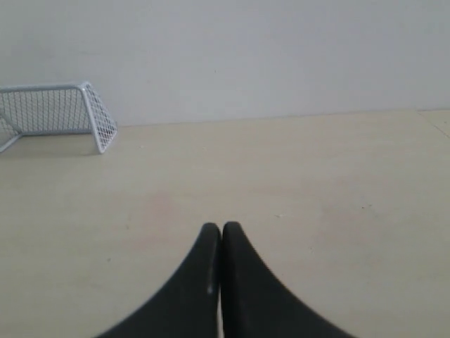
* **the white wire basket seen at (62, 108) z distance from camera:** 64.2 cm
